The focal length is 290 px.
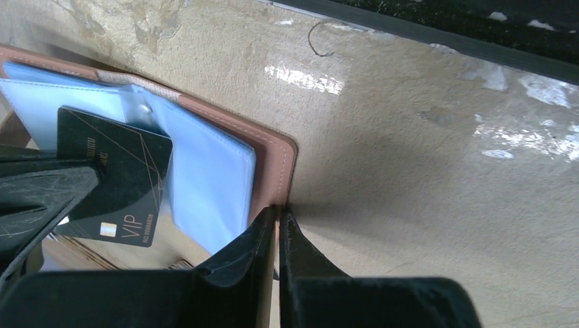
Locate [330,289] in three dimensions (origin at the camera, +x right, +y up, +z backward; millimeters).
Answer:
(4, -14, -32)

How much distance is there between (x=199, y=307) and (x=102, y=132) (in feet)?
0.459

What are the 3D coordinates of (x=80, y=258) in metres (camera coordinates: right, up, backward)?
(-0.320, -0.138, -0.434)

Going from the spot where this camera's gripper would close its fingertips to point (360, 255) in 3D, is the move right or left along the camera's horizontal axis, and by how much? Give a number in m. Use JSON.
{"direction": "right", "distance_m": 0.041}

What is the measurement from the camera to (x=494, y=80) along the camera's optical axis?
75 millimetres

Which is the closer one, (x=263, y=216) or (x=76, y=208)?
(x=263, y=216)

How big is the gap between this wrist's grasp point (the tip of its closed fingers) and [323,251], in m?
0.032

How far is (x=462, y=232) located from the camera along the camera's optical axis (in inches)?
4.24

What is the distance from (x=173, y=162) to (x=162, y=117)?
27 millimetres

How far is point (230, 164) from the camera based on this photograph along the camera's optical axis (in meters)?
0.132

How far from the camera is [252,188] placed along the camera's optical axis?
13.6 cm

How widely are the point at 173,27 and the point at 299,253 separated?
0.316 ft

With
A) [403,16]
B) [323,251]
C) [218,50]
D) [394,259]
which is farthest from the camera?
[323,251]

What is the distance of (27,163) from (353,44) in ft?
0.547

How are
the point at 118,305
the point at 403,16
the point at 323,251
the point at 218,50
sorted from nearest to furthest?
the point at 118,305 < the point at 403,16 < the point at 218,50 < the point at 323,251

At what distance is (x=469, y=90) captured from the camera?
3.11 inches

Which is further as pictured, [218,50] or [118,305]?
[218,50]

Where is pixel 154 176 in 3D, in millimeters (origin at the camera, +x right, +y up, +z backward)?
(-77, -6, -161)

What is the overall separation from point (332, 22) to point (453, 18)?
32mm

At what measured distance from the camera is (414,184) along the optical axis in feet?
0.345

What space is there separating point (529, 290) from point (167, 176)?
17.6cm

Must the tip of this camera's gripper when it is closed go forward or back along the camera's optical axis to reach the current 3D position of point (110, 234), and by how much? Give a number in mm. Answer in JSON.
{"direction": "forward", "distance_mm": 31}

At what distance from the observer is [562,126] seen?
74 mm

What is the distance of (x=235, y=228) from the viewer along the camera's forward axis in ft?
0.503

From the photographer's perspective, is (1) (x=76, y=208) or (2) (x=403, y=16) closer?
(2) (x=403, y=16)

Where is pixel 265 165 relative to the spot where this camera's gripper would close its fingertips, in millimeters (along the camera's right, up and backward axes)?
(-5, 25, 17)

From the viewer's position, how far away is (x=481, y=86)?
77mm
